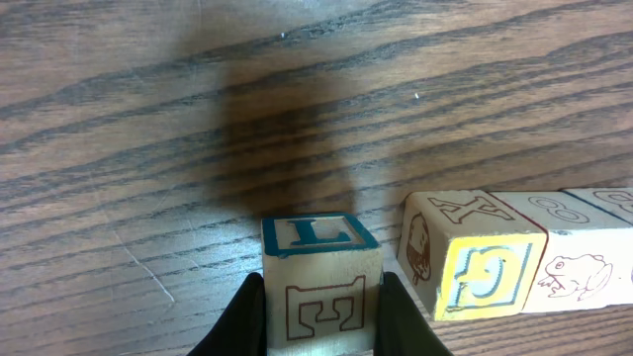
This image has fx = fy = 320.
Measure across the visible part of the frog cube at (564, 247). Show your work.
True size ≈ 3.9 cm
Opposite edges: (562, 193), (567, 309)
Apparent size = √((567 − 562)² + (309 − 193)²) = 116 px
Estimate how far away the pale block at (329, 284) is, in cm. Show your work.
True size ≈ 2.9 cm
Opposite edges: (265, 284), (378, 284)
Apparent size = 378 − 265 = 113 px
Distance from the camera = focal length × true size / apparent size = 320 × 2.9 / 113 = 8.2 cm
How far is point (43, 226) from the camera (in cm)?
10.0
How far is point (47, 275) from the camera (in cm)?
10.7
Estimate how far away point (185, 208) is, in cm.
10.4
